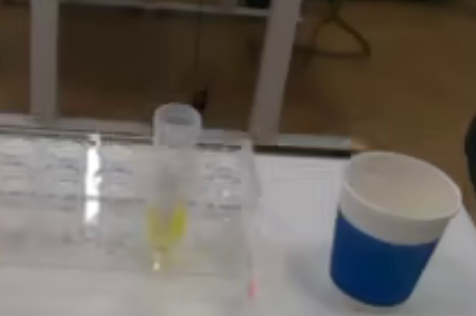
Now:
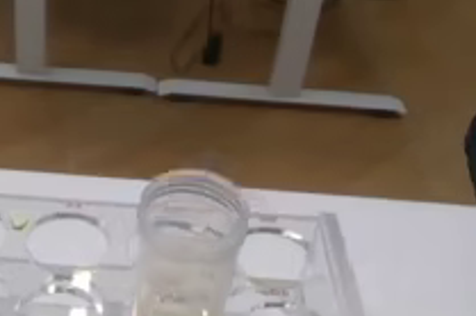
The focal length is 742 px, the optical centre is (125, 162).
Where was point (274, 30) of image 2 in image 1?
[253, 86]
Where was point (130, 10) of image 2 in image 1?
[128, 69]
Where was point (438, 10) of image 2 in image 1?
[397, 67]
